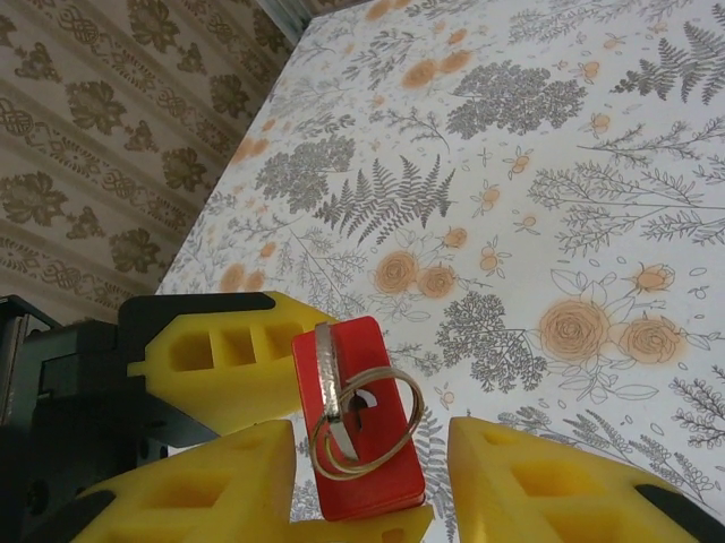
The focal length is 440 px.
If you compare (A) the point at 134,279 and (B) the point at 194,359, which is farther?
(A) the point at 134,279

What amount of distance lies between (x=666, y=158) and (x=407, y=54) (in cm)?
31.5

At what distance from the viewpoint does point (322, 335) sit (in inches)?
3.55

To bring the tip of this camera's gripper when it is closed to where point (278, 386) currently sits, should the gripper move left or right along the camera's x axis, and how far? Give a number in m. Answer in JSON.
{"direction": "left", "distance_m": 0.026}

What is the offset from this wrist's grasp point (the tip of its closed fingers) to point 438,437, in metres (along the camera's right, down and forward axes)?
(0.047, 0.074, 0.199)

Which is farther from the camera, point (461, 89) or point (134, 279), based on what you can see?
point (134, 279)

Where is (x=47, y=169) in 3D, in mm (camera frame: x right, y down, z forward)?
(-393, -126, 539)

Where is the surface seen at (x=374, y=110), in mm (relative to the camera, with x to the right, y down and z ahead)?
(10, -180, 493)

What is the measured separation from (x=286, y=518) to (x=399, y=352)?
0.255m

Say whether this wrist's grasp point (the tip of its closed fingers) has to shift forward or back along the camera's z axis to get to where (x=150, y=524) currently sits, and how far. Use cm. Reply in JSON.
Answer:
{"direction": "back", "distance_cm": 3.5}

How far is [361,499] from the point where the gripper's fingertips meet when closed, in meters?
0.013

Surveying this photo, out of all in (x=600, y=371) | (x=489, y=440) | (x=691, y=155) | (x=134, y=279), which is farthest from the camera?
(x=134, y=279)

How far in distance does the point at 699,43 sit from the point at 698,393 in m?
0.251

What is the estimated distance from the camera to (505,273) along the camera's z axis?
317mm

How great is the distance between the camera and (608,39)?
1.176 ft

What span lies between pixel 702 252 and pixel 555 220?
0.089 metres

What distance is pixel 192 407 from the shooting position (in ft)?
0.388

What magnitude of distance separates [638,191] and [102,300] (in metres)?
0.641

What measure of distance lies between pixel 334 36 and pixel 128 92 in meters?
0.292

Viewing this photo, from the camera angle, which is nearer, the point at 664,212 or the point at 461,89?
the point at 664,212

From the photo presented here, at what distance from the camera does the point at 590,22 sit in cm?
37.7

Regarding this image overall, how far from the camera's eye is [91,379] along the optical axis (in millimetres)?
98

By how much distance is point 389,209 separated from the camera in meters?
0.411

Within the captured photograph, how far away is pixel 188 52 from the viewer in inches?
25.19

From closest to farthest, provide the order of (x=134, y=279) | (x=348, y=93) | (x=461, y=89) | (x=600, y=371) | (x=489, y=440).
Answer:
(x=489, y=440) < (x=600, y=371) < (x=461, y=89) < (x=348, y=93) < (x=134, y=279)

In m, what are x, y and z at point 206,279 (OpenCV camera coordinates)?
(-0.190, 0.011, 0.528)

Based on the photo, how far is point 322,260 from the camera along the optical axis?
0.430 m
